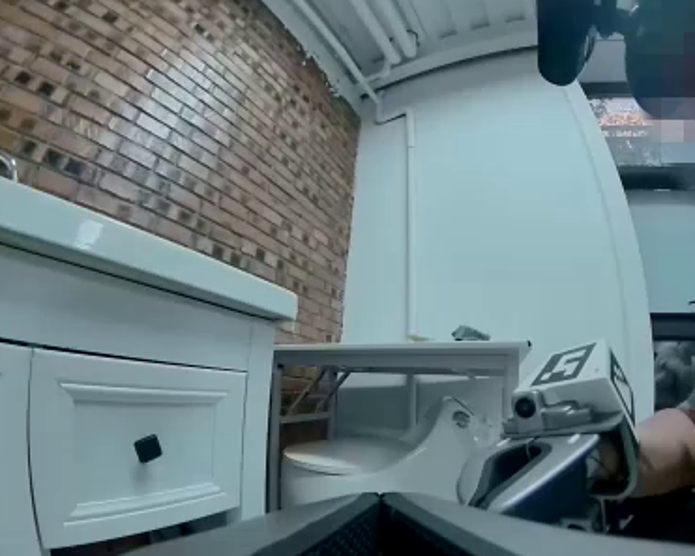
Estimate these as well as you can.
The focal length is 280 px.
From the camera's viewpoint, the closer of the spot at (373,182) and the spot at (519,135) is the spot at (519,135).
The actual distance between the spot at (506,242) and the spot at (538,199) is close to 25.4 cm.
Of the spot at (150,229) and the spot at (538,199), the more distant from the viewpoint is the spot at (538,199).
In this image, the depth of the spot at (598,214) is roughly 93.1 cm.
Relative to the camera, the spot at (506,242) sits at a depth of 111.6 cm.
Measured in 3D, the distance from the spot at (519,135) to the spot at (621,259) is 78.8 cm.
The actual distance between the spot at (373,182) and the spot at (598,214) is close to 117.7 cm.
